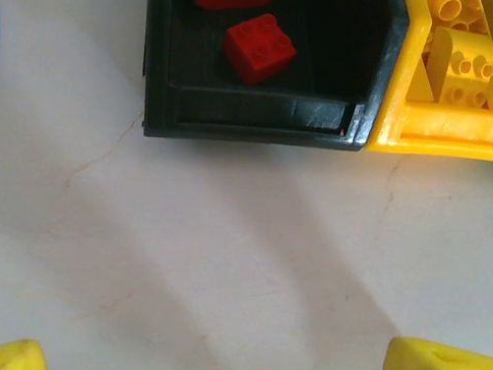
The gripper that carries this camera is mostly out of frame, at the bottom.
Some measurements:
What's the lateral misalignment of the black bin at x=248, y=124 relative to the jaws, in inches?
right: 0.7 in
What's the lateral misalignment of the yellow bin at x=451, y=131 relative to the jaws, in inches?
right: 5.3 in
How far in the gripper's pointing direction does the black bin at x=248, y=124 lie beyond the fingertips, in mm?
approx. 134 mm
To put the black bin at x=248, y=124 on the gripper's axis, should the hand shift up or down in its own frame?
up
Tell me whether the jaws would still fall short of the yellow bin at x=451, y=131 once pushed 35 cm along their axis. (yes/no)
no
